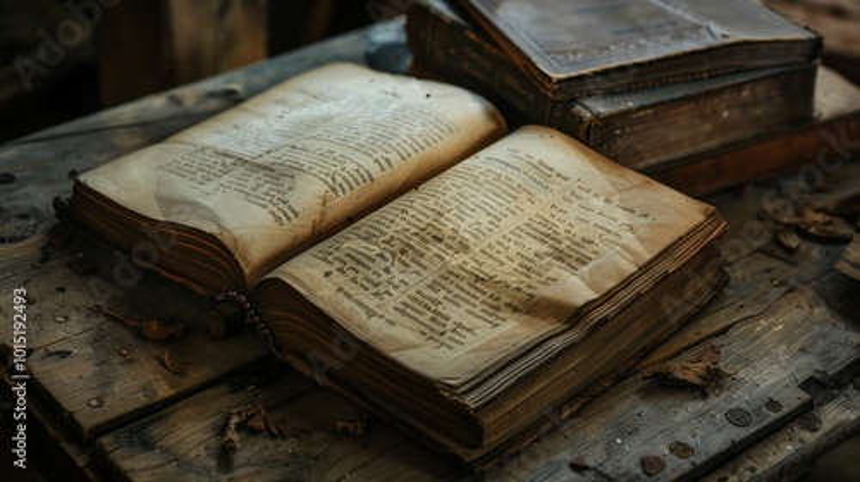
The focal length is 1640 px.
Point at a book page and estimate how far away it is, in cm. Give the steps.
Pixel: (491, 253)
Endpoints: (319, 305), (711, 209)
Apparent size = √((711 − 319)² + (305 − 209)²) = 404 px
Actual size ≈ 17.0 cm
Depth = focal length × actual size / apparent size = 1640 × 17.0 / 404 = 69.0 cm
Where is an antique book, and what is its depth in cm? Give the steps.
Pixel: (417, 250)
Endpoints: (86, 173), (706, 302)
Apparent size = √((706 − 86)² + (302 − 173)²) = 633 px
Actual size ≈ 27.1 cm
Depth = focal length × actual size / apparent size = 1640 × 27.1 / 633 = 70.2 cm
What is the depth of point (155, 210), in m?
0.713
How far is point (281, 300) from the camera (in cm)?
67.1
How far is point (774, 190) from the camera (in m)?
0.853
